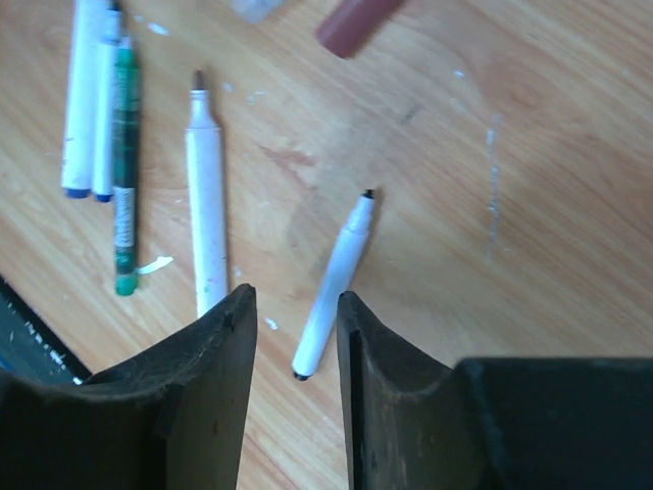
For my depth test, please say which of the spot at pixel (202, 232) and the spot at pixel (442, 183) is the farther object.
the spot at pixel (202, 232)

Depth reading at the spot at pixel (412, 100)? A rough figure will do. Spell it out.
thirteen centimetres

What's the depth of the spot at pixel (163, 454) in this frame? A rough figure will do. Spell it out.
six centimetres

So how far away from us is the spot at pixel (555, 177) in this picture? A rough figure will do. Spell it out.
twelve centimetres

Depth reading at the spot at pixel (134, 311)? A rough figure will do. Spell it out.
twenty-three centimetres

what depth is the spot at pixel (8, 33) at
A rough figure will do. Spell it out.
twenty-one centimetres

